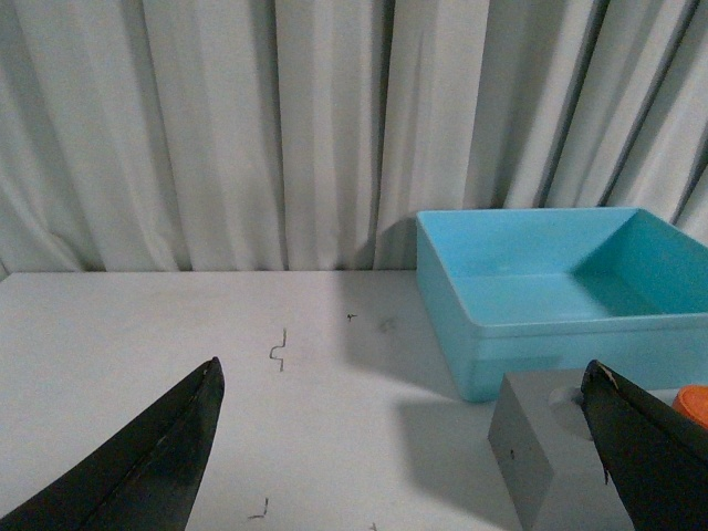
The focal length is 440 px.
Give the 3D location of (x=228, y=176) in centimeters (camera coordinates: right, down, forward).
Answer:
(-15.4, -11.8, 54.1)

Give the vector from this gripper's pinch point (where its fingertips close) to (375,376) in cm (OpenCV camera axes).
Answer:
(1.4, 8.7, 35.8)

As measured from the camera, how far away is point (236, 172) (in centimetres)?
53.9

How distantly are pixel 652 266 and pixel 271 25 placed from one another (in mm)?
542

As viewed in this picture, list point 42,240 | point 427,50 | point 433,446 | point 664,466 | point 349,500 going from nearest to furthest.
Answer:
point 664,466
point 349,500
point 433,446
point 427,50
point 42,240

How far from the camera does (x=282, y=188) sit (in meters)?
0.560

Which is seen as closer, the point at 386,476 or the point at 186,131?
the point at 386,476

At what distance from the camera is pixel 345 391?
444 mm

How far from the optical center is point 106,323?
1.735 ft

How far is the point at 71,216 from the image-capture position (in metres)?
0.580

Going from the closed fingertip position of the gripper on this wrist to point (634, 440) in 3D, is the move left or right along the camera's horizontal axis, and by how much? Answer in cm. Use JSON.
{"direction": "right", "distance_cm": 4.4}

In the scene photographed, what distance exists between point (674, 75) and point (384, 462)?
0.519m

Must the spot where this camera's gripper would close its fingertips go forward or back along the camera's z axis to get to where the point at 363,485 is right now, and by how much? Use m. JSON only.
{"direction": "forward", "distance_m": 0.256}

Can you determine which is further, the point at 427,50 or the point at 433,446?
the point at 427,50

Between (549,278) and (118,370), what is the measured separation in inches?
21.87

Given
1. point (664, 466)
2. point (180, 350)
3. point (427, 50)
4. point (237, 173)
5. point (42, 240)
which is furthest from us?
point (42, 240)

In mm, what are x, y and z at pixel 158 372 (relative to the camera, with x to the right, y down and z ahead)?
(-206, 106, 464)

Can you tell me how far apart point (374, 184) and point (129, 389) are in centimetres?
36.1

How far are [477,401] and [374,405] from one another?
10.0 cm

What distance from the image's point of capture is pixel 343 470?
1.210ft

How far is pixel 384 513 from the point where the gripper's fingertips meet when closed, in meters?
0.287

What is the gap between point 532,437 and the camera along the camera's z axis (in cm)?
30.5

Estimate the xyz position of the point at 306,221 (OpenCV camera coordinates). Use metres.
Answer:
(-0.062, -0.066, 0.580)

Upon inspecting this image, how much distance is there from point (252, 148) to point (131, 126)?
0.458 feet

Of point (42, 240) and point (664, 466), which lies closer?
point (664, 466)

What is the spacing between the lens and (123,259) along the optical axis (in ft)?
1.990

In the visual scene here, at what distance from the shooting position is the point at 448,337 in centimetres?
45.0
